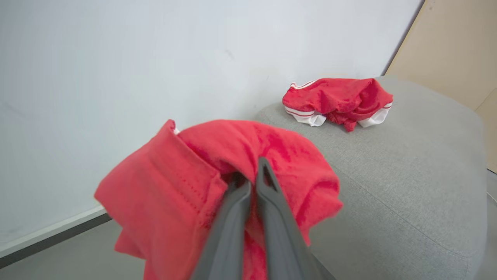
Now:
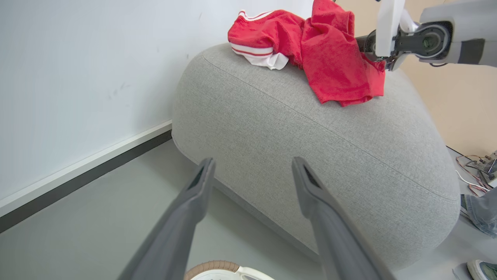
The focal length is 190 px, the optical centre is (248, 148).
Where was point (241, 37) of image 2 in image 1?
[291, 103]
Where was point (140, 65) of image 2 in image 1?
[223, 114]
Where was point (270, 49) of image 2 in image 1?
[311, 112]
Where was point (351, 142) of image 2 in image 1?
[367, 190]
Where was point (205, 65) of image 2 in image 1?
[264, 119]
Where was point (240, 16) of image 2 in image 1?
[291, 87]
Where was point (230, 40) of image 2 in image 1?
[283, 103]
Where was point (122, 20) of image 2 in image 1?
[216, 90]
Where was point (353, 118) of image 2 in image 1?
[372, 170]
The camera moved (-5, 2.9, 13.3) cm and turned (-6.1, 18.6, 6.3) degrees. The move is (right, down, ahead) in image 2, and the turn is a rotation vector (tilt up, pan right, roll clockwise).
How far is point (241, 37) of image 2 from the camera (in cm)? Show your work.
In image 1: (291, 103)
Lens distortion: small
Corrected for the turn = (291, 103) rotated by (6.1, -18.6, -6.3) degrees = (223, 81)
Disparity in y = 81 − 37 = 44 px
Pixels from centre = 81 − 148 = -67 px
Depth = (focal length × move down − pixels from centre × move ahead) / disparity = (190 × 2.9 − (-67) × 13.3) / 44 = (551 − (-891.1)) / 44 = 1442.1 / 44 = 32.8 cm
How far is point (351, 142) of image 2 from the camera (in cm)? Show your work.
In image 1: (367, 190)
Lens distortion: small
Corrected for the turn = (367, 190) rotated by (6.1, -18.6, -6.3) degrees = (295, 157)
Disparity in x = 295 − 351 = -56 px
Pixels from centre = 295 − 248 = 47 px
Depth = (focal length × move right − pixels from centre × move ahead) / disparity = (190 × (-5) − 47 × 13.3) / (-56) = (-950 − 625.1) / (-56) = -1575.1 / (-56) = 28.1 cm
